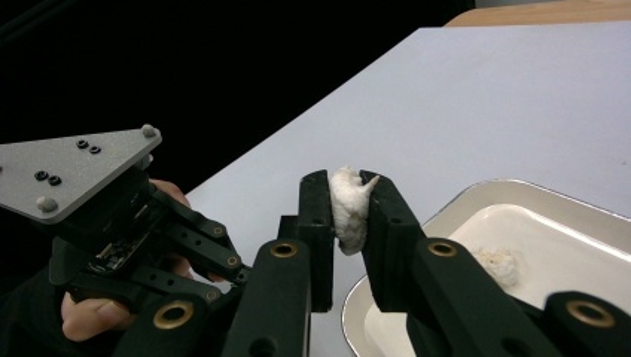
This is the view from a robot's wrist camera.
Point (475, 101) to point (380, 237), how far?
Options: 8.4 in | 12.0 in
12.0 in
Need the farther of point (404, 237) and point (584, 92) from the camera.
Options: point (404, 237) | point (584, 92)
point (584, 92)
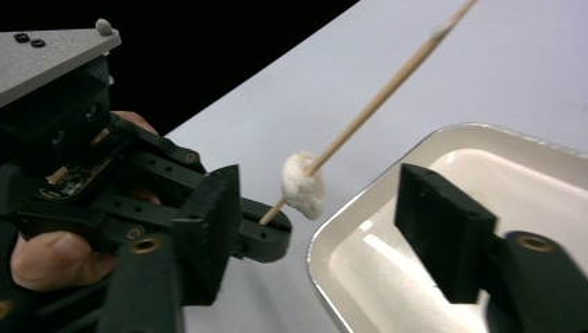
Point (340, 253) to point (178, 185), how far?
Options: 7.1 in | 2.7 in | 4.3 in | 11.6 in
4.3 in
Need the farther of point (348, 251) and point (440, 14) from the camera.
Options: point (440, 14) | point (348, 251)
point (440, 14)
